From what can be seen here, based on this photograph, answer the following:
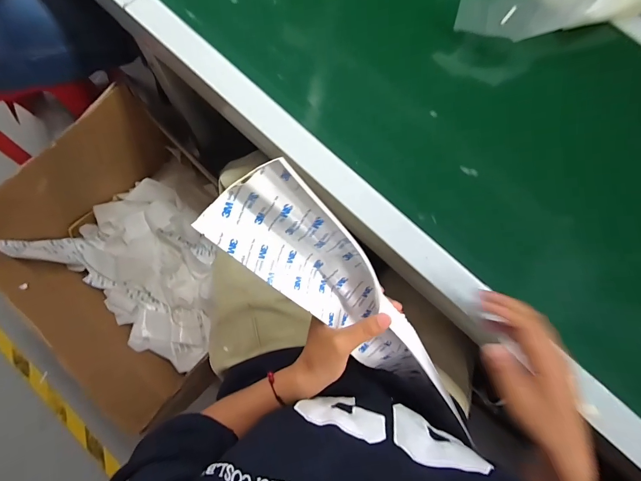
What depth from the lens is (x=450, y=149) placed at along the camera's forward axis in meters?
1.038

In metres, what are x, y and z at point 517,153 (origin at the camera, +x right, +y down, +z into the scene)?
(0.481, -0.217, 0.882)

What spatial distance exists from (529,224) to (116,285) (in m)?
1.114

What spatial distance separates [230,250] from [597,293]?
0.992 metres

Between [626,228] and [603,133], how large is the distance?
0.668 ft

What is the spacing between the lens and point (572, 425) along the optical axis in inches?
11.91

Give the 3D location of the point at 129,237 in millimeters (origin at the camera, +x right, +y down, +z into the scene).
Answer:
(-511, -9, 857)

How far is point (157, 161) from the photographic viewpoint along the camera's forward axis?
93.5cm

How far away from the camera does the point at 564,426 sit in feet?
0.986

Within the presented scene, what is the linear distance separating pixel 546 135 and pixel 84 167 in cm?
102.1

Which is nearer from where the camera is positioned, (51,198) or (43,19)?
(43,19)

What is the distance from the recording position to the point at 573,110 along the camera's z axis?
2.352 feet

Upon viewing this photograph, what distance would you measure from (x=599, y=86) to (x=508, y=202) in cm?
37.0

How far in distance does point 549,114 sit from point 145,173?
100.6 cm

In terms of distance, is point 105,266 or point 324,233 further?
point 105,266

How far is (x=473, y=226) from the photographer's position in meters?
1.113

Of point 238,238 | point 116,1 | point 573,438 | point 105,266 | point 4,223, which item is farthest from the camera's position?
point 105,266

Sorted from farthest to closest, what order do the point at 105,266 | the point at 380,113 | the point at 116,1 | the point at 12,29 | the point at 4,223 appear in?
the point at 380,113 → the point at 105,266 → the point at 4,223 → the point at 12,29 → the point at 116,1

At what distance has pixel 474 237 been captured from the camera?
3.711 ft

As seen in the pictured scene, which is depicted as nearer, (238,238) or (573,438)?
(238,238)

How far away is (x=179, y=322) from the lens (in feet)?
2.861

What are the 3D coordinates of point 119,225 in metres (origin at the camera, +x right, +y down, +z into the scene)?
(-0.536, -0.039, 0.850)

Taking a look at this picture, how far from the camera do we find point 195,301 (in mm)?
859
